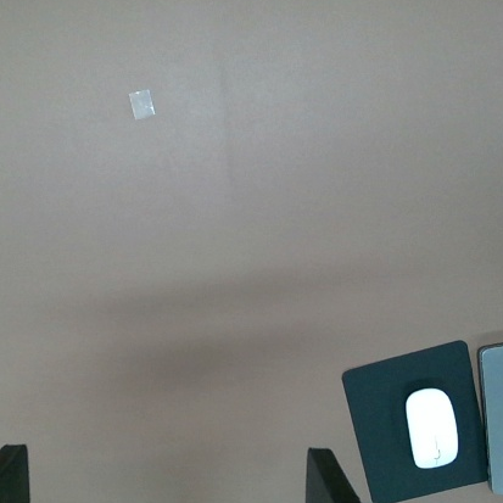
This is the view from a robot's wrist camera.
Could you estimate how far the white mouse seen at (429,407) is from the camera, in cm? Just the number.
59.6
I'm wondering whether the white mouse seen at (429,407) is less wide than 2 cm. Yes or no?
No.
